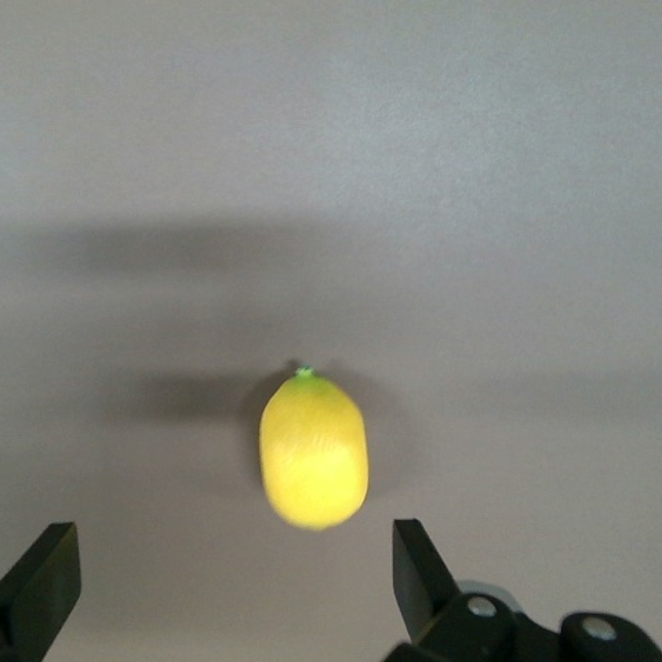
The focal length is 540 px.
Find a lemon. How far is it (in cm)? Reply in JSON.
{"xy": [313, 450], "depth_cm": 26.9}
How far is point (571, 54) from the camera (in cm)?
27.0
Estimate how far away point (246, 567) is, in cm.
35.2
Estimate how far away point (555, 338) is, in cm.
30.4
